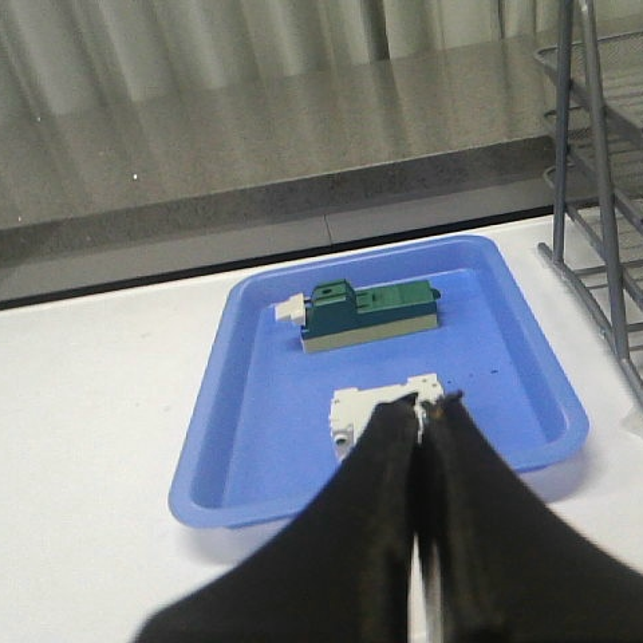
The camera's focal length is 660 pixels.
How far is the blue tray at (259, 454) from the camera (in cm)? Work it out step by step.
Real span: about 26.0 cm
Opposite edges: (195, 410), (546, 341)
Span in pixels = sqrt((546 - 195)^2 + (410 - 341)^2) = 358 px
Distance = focal length * real span / span in pixels = 660 * 26.0 / 358 = 47.9 cm
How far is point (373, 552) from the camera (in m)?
0.072
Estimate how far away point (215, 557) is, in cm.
39.6
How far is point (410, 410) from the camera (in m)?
0.115
